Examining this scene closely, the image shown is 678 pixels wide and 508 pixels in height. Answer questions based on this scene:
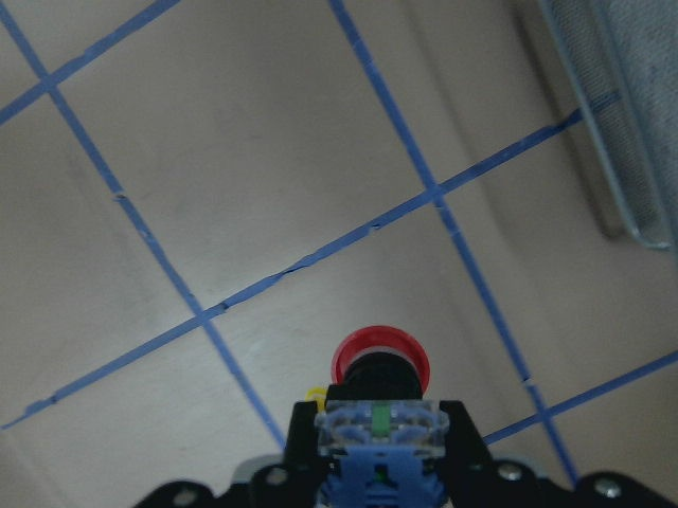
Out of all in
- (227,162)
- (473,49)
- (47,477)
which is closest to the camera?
(473,49)

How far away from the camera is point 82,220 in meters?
0.43

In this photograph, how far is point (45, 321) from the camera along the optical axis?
45.7 centimetres

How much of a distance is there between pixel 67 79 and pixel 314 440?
1.337 feet

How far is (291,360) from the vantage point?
18.05 inches

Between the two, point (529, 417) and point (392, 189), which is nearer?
point (392, 189)

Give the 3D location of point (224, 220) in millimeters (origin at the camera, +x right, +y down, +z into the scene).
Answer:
(-107, -26, 432)

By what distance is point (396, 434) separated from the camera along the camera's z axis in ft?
0.41

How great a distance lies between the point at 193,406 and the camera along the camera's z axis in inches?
18.57

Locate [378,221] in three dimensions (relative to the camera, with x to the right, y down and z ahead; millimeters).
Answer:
(29, -25, 427)

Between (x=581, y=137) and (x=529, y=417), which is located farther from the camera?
(x=529, y=417)

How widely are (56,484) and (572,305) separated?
0.53 m

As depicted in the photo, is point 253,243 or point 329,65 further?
point 253,243

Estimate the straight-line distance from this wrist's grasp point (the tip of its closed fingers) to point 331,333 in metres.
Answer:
0.29

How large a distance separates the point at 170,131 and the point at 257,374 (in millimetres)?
233

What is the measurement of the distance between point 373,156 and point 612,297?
0.25 m

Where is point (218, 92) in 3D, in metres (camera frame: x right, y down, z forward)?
(-0.106, -0.132, 0.408)

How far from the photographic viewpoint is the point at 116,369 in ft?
1.53

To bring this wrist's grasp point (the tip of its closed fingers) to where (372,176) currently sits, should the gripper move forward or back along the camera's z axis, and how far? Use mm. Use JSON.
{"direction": "forward", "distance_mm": 259}

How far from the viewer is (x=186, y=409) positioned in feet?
1.55

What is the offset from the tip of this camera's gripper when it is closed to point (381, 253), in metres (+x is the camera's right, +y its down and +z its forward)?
(0.021, -0.057, 0.274)

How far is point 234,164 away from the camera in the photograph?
42.1 centimetres

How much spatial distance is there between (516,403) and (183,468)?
33.1cm

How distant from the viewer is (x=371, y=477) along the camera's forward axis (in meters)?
0.12

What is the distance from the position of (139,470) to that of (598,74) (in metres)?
0.55

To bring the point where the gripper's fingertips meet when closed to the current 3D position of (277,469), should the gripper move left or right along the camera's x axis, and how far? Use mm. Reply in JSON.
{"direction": "left", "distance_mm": 27}

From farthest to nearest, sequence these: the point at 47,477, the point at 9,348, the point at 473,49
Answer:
the point at 47,477 > the point at 9,348 > the point at 473,49
